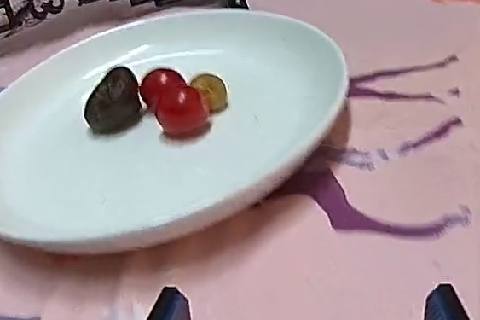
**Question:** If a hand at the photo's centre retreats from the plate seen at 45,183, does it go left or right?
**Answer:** right

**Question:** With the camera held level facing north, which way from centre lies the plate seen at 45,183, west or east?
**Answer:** west

